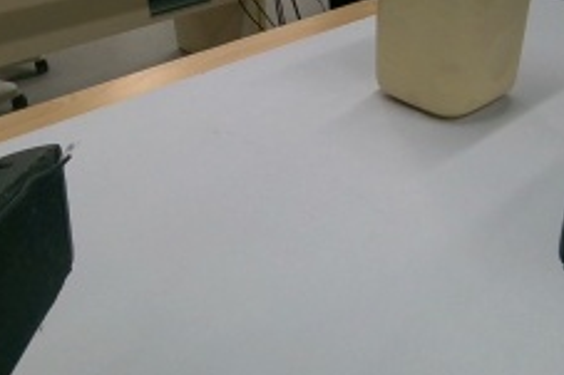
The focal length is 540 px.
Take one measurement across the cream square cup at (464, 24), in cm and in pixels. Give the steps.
Real size ≈ 9.6 cm
Edges: (379, 22), (525, 26)
Size in the image = sqrt((525 - 379)^2 + (26 - 22)^2) = 146 px
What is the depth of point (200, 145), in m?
0.368
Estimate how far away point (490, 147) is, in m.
0.340
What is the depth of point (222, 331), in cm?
23.0
